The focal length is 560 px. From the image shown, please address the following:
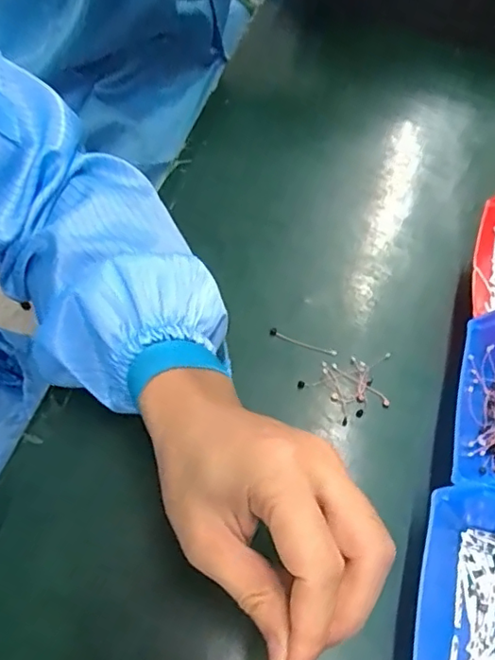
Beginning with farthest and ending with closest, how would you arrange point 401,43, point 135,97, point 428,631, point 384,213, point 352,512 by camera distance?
point 135,97
point 401,43
point 384,213
point 428,631
point 352,512

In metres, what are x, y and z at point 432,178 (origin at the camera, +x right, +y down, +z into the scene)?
(0.168, -0.136, 0.502)

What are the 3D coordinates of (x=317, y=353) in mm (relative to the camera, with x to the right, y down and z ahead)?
(51, 17, 394)

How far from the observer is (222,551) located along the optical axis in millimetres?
228

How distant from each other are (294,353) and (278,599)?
201mm

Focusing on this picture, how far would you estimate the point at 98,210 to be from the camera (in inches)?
14.11

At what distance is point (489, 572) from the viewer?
31.0cm

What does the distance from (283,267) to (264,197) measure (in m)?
0.084

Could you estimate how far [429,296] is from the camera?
1.398ft

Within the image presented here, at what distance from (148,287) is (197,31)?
1.823 ft

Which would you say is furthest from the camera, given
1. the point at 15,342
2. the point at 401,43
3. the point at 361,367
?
the point at 401,43

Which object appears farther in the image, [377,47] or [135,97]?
[135,97]

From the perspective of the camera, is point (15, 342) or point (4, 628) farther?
point (15, 342)

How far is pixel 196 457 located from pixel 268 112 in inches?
17.17

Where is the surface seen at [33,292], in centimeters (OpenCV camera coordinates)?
(-13.4, -2.2, 37.3)

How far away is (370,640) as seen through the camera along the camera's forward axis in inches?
11.75

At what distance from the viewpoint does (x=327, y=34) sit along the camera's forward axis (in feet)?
2.071

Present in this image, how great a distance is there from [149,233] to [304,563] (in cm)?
23.3

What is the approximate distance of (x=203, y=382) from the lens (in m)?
0.289

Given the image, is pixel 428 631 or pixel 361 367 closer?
pixel 428 631

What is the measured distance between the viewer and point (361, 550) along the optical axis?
207mm

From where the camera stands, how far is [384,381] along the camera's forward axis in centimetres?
38.4

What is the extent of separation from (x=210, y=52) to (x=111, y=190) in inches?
19.35
